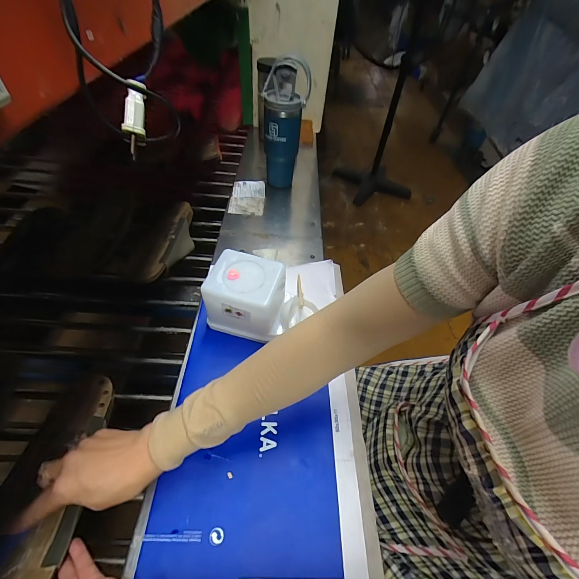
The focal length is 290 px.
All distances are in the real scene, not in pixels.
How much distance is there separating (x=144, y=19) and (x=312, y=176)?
0.718 metres

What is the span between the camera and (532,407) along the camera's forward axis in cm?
19.7

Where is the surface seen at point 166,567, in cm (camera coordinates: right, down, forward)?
(-13.2, 29.8, 31.5)

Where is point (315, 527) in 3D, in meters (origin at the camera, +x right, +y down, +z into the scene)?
(0.030, 0.276, 0.341)

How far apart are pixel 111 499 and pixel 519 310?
0.398 metres

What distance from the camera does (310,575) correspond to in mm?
315

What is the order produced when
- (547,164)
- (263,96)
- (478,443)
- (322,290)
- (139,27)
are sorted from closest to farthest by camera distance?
(547,164) < (478,443) < (139,27) < (322,290) < (263,96)

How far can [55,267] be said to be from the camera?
0.632 m

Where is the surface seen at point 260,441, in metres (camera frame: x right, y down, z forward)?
(-0.039, 0.203, 0.393)

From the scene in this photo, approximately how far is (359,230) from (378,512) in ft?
5.732

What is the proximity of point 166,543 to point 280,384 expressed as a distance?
0.723ft

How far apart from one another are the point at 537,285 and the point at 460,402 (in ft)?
0.334

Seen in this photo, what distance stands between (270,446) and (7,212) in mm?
865

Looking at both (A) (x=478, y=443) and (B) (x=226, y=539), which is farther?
(B) (x=226, y=539)

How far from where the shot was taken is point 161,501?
1.145 feet

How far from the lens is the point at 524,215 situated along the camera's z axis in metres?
0.186

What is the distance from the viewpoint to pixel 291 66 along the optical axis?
0.654m

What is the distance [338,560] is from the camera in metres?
0.322

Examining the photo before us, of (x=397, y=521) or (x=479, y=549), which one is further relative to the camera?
(x=397, y=521)

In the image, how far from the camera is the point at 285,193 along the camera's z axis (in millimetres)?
826

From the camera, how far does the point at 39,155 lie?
945mm

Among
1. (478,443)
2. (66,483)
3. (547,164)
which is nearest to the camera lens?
(547,164)

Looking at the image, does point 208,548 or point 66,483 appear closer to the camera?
point 66,483
